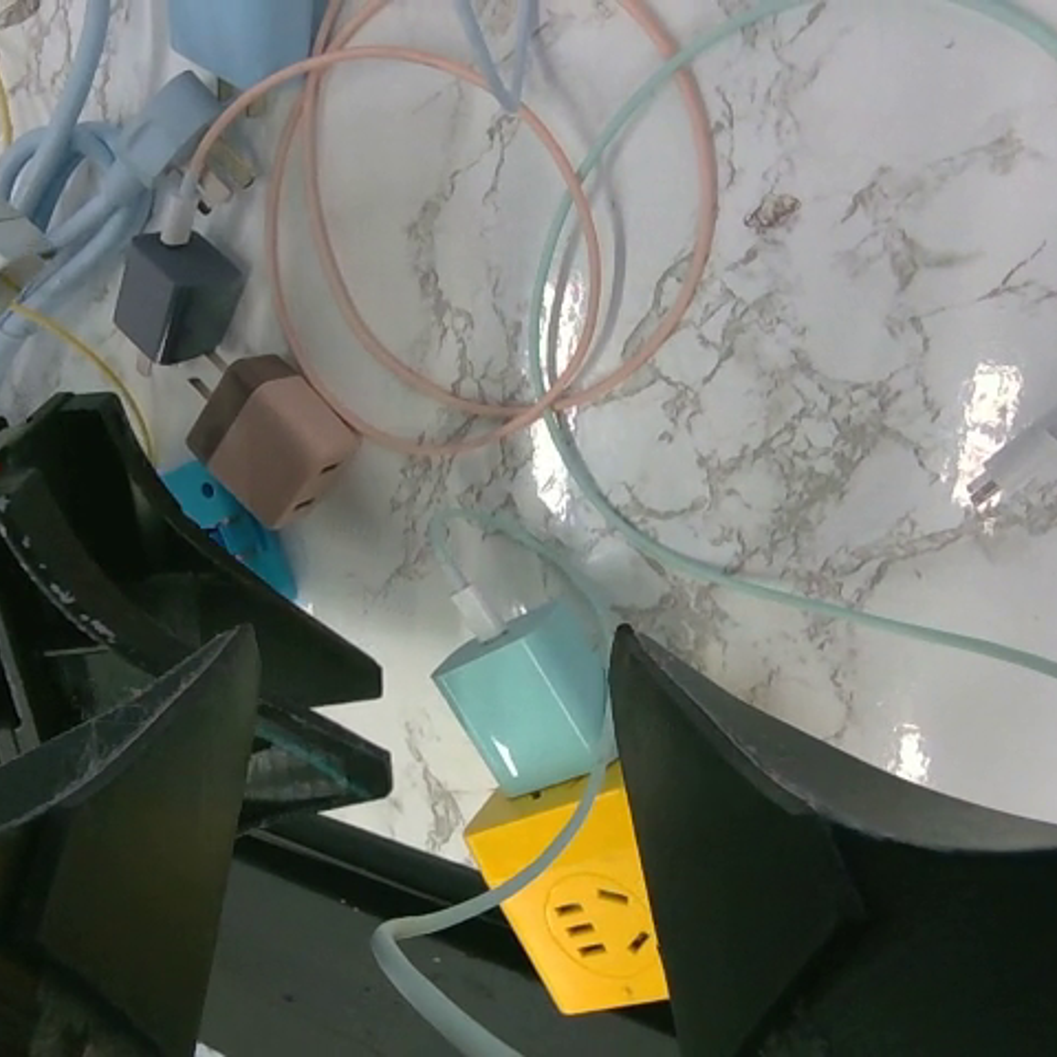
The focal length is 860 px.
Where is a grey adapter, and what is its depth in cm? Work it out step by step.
Position in the image: (177, 287)
Endpoints: (165, 365), (193, 231)
Apparent size = sqrt((193 - 165)**2 + (365 - 231)**2) = 137 px
Real size ~ 4.6 cm
Depth = focal length * real size / apparent size = 860 * 4.6 / 137 = 28.9 cm
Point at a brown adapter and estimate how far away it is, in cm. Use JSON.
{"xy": [282, 441], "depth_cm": 27.5}
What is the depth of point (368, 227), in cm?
27.2
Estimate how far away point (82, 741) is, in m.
0.097
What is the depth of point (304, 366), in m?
0.293
